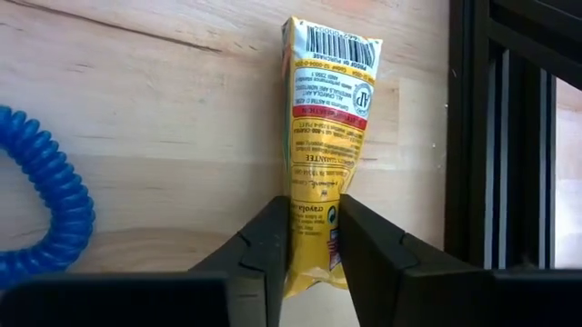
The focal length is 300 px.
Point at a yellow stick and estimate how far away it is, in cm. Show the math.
Position in the image: (323, 136)
Opposite edges: (332, 29), (334, 286)
Apparent size = √((334 - 332)² + (286 - 29)²) = 257 px
True size ≈ 8.4 cm
Depth = focal length × true size / apparent size = 300 × 8.4 / 257 = 9.8 cm
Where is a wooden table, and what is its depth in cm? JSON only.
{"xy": [137, 136], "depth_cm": 9.1}
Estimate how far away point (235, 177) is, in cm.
10.6
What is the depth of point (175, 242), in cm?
9.7
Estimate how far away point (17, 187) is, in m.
0.08
